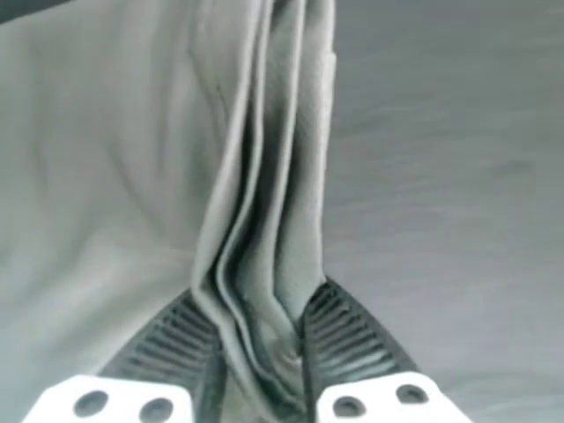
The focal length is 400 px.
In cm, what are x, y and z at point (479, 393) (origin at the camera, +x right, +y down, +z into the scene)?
(8.4, 8.2, 17.9)

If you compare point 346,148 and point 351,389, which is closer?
point 351,389

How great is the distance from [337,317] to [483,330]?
10.6 centimetres

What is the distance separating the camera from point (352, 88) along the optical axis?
15.4cm

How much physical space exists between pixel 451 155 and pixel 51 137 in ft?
0.490

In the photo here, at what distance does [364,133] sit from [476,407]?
0.133 meters

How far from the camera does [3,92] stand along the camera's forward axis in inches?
5.21

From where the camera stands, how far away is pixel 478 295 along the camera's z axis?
0.172 meters

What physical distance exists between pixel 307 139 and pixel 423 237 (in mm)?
74

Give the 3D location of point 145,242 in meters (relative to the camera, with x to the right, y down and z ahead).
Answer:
(-0.051, 0.011, 0.139)

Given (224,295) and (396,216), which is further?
(396,216)

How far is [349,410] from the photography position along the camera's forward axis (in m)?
0.075

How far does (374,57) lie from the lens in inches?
6.01

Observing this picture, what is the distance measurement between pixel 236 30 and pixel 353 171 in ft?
0.228

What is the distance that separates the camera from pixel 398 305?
17.1 cm

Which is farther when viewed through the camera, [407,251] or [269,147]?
[407,251]

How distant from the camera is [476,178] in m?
0.163

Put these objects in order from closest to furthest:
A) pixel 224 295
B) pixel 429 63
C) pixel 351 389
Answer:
pixel 351 389 < pixel 224 295 < pixel 429 63

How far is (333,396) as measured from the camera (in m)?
0.075

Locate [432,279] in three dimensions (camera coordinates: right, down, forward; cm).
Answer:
(5.9, 2.9, 17.0)

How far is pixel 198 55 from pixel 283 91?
0.103 ft

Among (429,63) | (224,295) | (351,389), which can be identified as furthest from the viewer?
(429,63)

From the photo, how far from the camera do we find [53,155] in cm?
13.9
